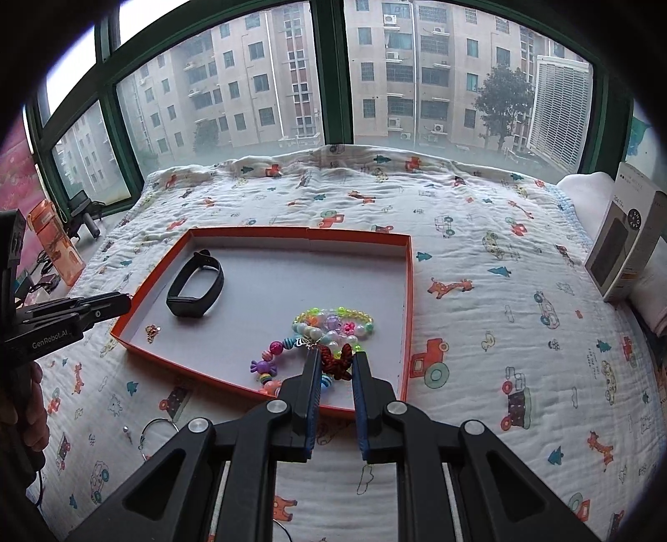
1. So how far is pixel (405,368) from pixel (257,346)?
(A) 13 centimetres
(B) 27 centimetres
A
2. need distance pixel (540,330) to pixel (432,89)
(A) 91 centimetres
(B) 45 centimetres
B
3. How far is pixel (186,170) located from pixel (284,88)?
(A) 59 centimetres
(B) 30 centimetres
B
